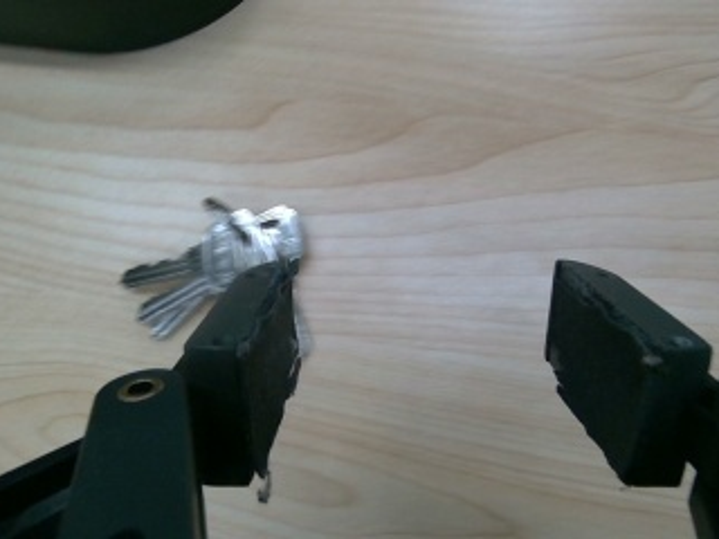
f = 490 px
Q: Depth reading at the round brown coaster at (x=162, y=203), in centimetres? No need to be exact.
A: This photo doesn't show any round brown coaster.
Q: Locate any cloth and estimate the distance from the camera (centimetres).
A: I can't see the cloth here.
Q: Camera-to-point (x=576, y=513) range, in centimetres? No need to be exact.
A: roughly 14 centimeters
